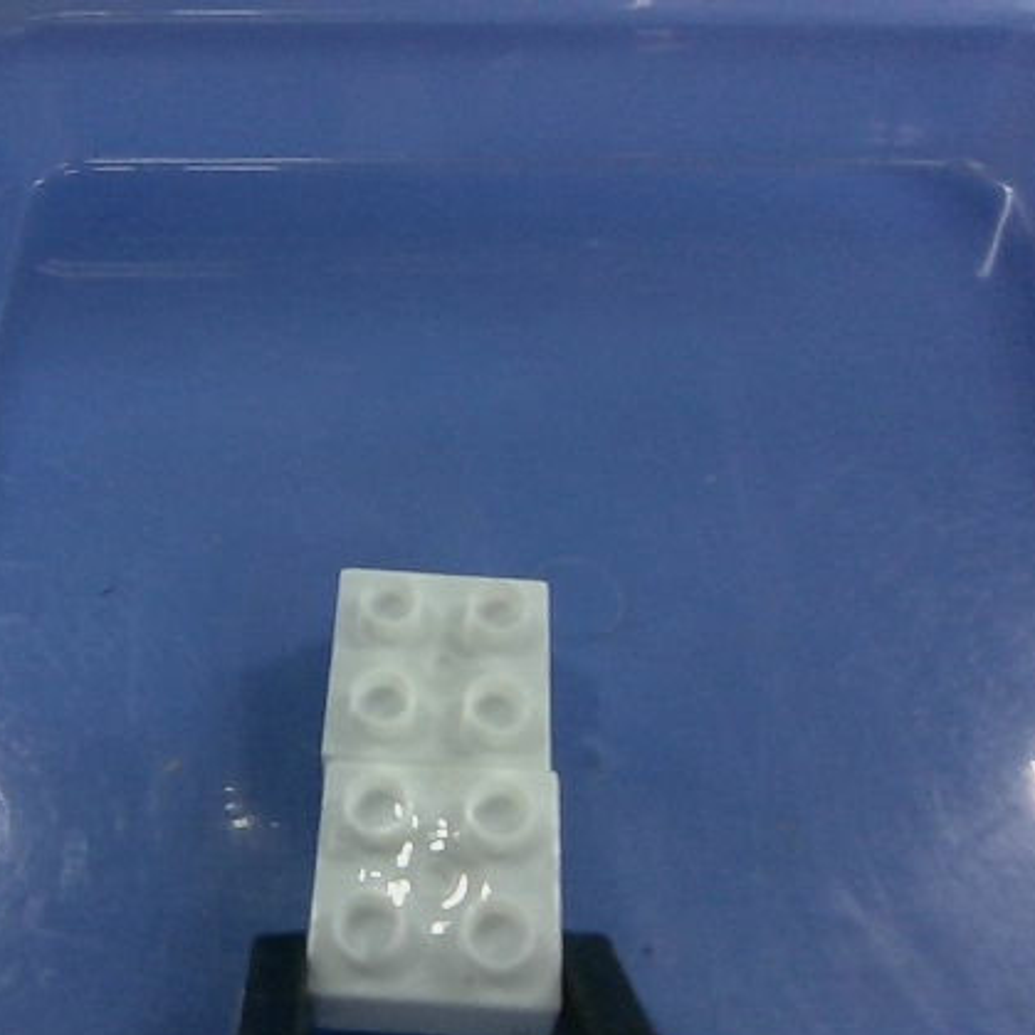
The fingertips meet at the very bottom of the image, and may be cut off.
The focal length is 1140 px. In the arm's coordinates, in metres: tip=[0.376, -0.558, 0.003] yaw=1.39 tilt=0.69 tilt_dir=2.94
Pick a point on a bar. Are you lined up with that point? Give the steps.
Bar: pixel (440, 789)
Going straight down, the gripper lands at: (433, 1014)
Gap right in the image ≈ 0.001 m
Gap up in the image ≈ 0.024 m
Image right, in the arm's axes = (cos(yaw), sin(yaw)) = (cos(1.39), sin(1.39)) = (0.180, 0.984)
Image up, in the arm's axes = (-sin(yaw), cos(yaw)) = (-0.984, 0.180)
Move = gap right × image right + gap up × image up = 0.001 × (0.180, 0.984) + 0.024 × (-0.984, 0.180) = (-0.023, 0.005) m
Target = tip + move = (0.376, -0.558) + (-0.023, 0.005) = (0.353, -0.553) m
Distance to move = √((-0.023)² + 0.005²) = 0.024 m
Lined up (within 0.02 m)? 0.024 ≥ 0.02, so no
